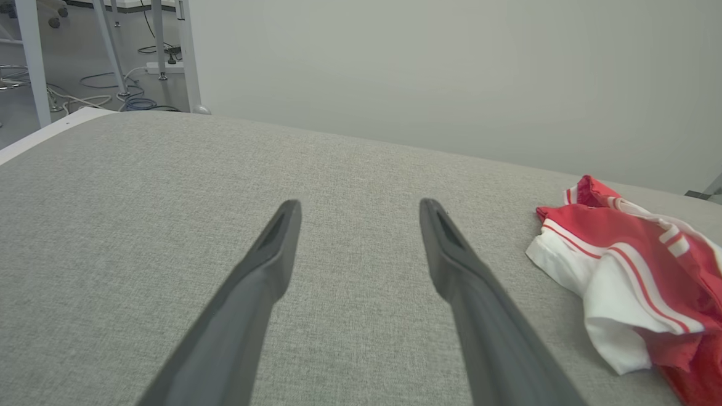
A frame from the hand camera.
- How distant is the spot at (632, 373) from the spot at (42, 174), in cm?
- about 50.8 cm
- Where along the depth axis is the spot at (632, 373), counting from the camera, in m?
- about 0.206 m
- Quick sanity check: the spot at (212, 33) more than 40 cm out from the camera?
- yep
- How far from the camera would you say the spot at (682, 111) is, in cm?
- about 57.5 cm
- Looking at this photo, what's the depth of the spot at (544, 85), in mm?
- about 571 mm
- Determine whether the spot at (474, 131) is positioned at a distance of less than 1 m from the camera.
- yep
